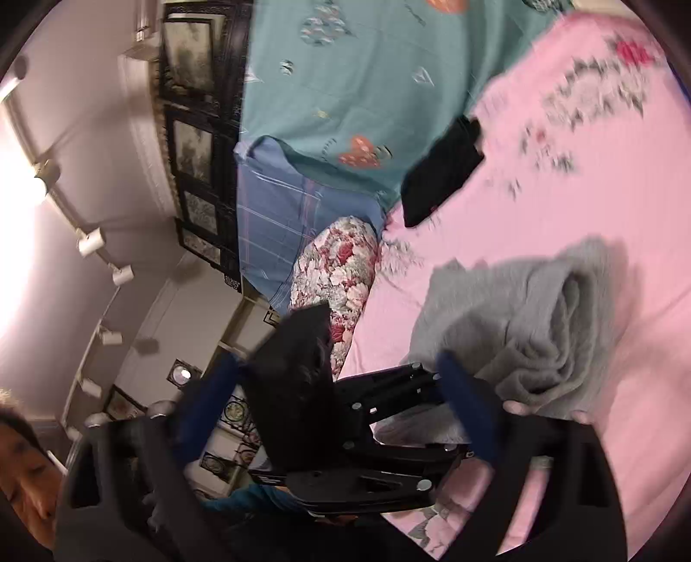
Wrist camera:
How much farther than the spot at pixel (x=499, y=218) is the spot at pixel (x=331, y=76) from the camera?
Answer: 196 mm
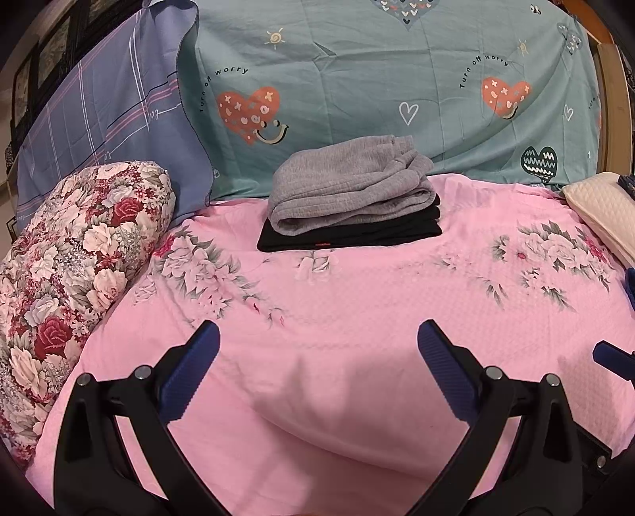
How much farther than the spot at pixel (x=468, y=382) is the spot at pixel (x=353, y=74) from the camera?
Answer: 327 mm
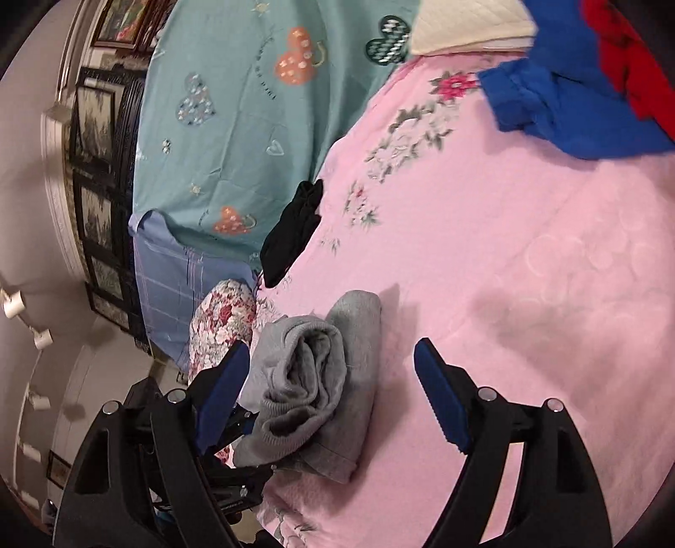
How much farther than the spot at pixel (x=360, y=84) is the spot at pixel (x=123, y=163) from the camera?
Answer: 250 mm
